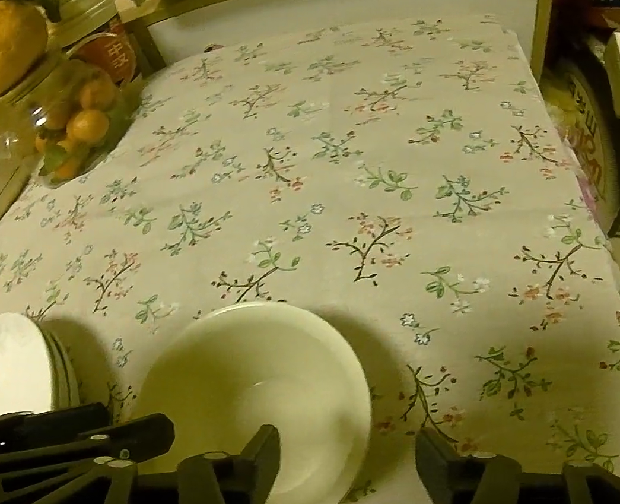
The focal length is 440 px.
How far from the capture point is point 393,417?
22.4 centimetres

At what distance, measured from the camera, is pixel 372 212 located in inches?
12.12

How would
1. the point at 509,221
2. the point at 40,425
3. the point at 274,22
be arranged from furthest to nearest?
the point at 274,22
the point at 509,221
the point at 40,425

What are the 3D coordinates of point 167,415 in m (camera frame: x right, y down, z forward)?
(-0.066, 0.071, 0.180)

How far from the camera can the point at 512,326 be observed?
236 mm

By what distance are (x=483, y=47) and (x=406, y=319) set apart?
32.1cm

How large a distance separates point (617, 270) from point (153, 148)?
1.360 ft

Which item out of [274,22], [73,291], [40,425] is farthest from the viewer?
[274,22]

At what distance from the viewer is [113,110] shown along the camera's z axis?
42.9 cm

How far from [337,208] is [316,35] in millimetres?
275

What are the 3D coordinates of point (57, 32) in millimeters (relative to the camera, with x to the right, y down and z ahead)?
(-276, -252, 380)

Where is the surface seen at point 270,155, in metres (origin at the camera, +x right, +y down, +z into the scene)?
(-0.034, -0.081, 0.362)

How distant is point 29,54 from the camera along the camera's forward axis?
0.328m

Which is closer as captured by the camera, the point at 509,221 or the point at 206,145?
the point at 509,221

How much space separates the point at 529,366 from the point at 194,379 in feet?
0.592

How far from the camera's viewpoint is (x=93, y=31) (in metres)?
0.416

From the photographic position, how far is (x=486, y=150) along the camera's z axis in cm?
32.0

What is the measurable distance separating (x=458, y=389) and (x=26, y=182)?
0.531 metres

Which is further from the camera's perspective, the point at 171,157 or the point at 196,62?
the point at 196,62

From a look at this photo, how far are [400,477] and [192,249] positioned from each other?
219 millimetres

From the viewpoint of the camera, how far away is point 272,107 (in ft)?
1.332

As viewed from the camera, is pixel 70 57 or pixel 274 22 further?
pixel 274 22

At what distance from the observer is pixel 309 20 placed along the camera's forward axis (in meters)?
0.481
